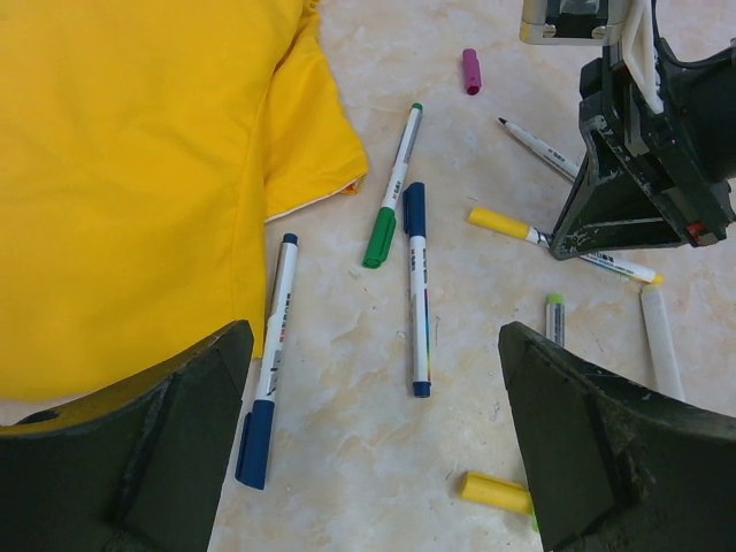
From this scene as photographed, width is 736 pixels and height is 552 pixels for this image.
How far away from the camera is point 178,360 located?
0.109m

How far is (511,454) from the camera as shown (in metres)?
0.248

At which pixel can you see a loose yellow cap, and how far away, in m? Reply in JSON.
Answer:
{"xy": [497, 492], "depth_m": 0.229}

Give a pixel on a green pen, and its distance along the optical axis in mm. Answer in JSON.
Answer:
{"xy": [391, 190], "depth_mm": 298}

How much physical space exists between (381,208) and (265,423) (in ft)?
0.486

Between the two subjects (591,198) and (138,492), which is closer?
(138,492)

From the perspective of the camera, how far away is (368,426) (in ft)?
0.795

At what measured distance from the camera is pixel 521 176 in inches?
13.20

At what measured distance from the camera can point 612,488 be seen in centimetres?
7.8

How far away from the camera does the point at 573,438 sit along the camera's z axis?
94mm

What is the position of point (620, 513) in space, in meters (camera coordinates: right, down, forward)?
(0.042, 0.041, 0.076)

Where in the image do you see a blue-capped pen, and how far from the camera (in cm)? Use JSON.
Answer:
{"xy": [265, 380], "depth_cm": 23.3}

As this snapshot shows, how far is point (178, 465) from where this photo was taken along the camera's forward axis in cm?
9.6

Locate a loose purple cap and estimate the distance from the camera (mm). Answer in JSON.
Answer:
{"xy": [472, 70], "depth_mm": 362}

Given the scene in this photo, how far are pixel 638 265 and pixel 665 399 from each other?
0.264 m

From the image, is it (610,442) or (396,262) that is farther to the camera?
(396,262)

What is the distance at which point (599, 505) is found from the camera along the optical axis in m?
0.083

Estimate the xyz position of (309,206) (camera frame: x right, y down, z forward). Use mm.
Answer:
(-42, -46, 293)

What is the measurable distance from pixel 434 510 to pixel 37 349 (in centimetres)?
20.4

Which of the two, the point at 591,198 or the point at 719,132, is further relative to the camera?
the point at 591,198

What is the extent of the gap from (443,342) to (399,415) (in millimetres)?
51
